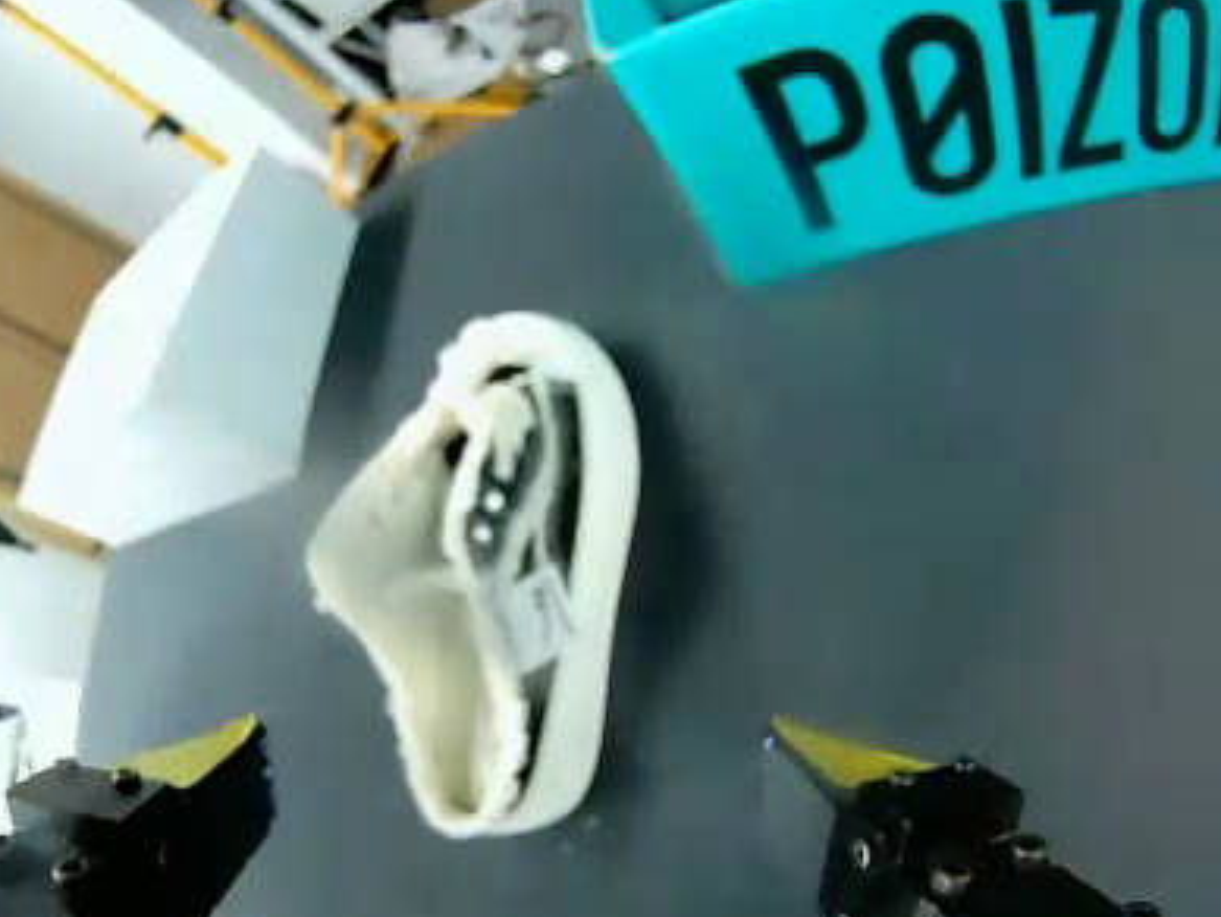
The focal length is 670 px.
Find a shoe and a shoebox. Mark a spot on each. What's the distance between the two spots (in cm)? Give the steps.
Shoe: pixel (469, 560), depth ≈ 24.6 cm
Shoebox: pixel (990, 42), depth ≈ 16.5 cm
Difference across the image ≈ 28.8 cm
Depth difference = 24.6 − 16.5 = 8.1 cm
Straight-line distance = √(difference across the image² + depth difference²) = √(28.8² + 8.1²) = 29.9 cm
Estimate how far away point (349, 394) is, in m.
0.51
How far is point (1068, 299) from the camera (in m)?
0.22
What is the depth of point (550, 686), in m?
0.27
